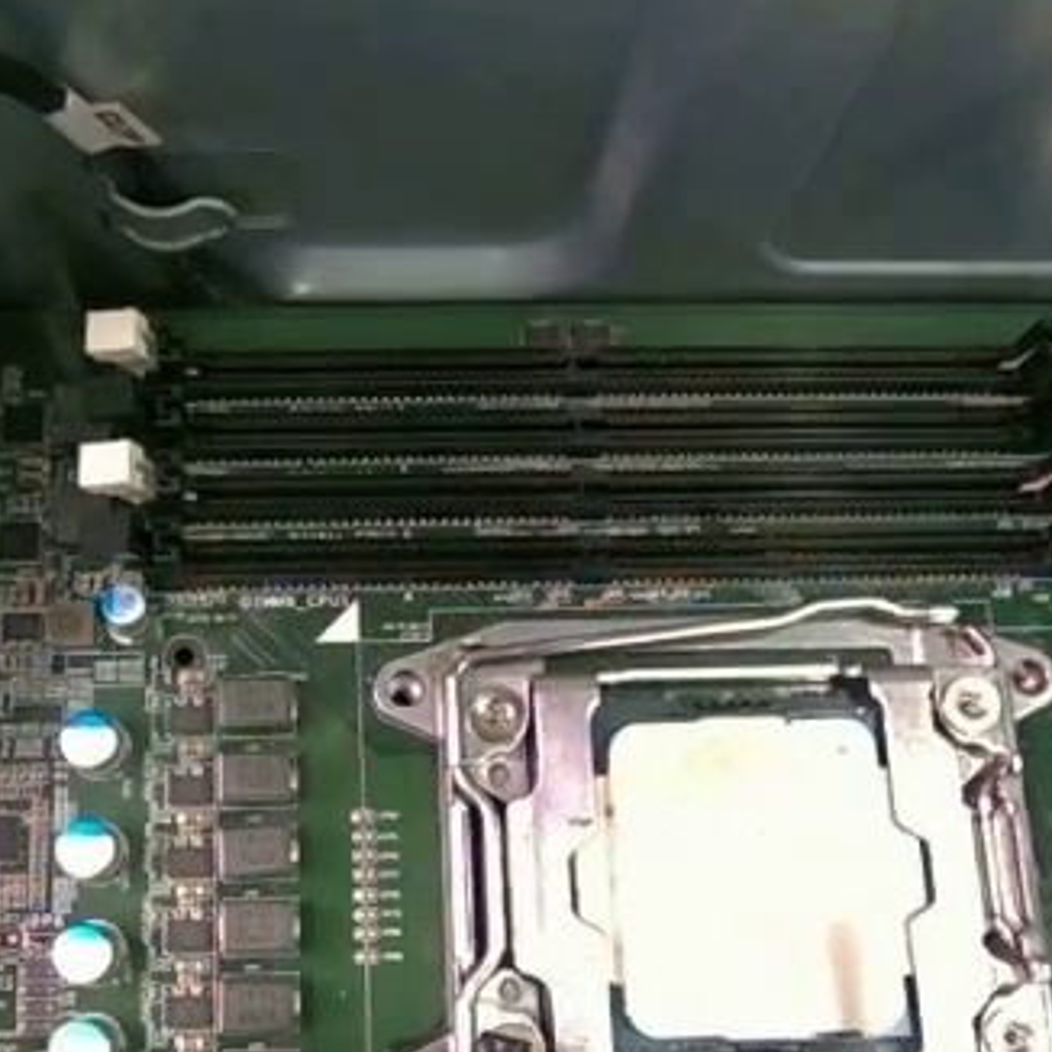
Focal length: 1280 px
- Using clock directions with 12 straight ahead, is the square metal-framed socket nearer 9 o'clock or 3 o'clock for someone behind the camera facing the same way?
= 3 o'clock
- From the camera's view, which side of the square metal-framed socket should you push, right or left, to slide it toward the cpu?
= right
- If a marble started at the cpu and rolled straight toward the right edge of the photo, would it cross the photo's centre line?
= no
